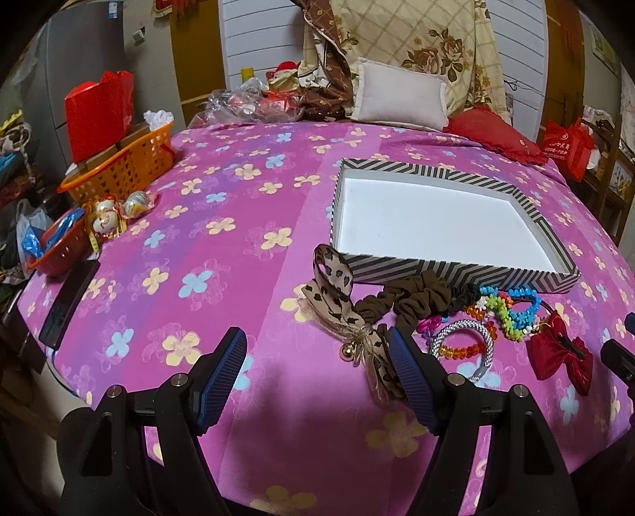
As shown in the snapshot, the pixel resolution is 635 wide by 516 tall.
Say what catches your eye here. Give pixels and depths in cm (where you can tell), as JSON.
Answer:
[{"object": "ruched brown scrunchie", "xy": [417, 298], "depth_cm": 17.5}, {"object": "leopard-print ribbon bow", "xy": [337, 302], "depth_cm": 18.1}, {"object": "orange lattice basket", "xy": [123, 167], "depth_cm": 35.1}, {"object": "pink fleecy bedspread", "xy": [238, 246], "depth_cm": 27.6}, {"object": "silver woven bangle", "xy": [464, 341]}]

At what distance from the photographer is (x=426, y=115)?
761 millimetres

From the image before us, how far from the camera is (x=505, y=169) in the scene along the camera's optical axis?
0.471 meters

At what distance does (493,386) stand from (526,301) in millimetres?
119

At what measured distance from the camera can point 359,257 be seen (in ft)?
0.662

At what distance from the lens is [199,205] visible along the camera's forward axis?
1.159 ft

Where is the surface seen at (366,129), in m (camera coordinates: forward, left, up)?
(0.606, -0.139, 0.389)

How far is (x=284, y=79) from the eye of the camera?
2.793 feet

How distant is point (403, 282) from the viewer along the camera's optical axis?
0.642 feet

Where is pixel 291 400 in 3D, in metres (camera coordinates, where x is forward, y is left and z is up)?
(0.155, 0.019, -0.095)

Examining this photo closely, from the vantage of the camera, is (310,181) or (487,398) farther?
(310,181)

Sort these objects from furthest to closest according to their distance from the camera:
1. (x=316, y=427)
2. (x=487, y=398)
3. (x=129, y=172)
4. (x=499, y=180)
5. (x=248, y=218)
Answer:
(x=499, y=180), (x=129, y=172), (x=248, y=218), (x=316, y=427), (x=487, y=398)

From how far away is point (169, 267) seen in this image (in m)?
0.254

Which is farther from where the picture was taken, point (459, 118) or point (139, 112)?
point (139, 112)

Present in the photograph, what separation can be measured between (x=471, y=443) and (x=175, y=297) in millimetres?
263

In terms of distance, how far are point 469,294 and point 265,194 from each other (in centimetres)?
30.7

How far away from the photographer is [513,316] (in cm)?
17.2

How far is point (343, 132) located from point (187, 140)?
1.573 ft
